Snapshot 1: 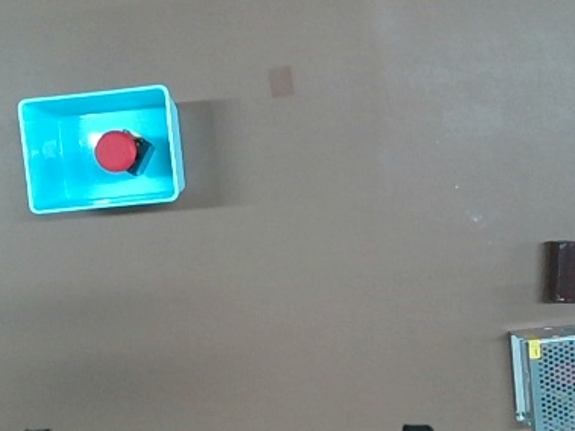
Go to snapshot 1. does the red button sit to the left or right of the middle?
left
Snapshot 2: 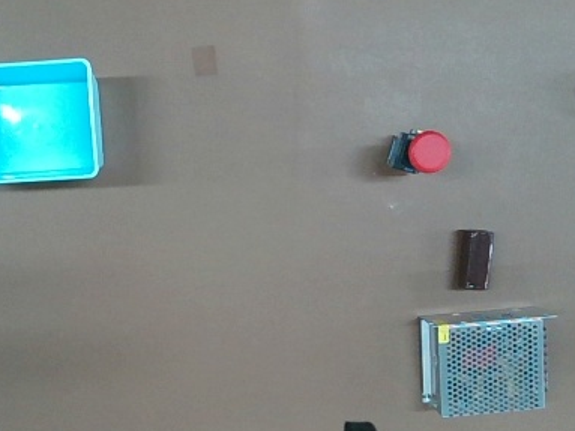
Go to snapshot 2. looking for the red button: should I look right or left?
right
